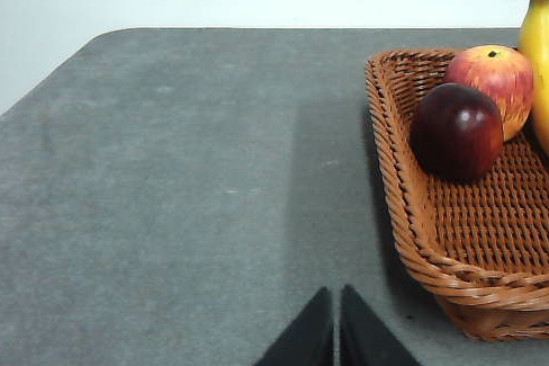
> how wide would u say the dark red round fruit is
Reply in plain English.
Close to 62mm.
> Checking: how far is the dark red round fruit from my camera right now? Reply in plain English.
Depth: 331mm.
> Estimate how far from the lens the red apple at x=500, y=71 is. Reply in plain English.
That's 369mm.
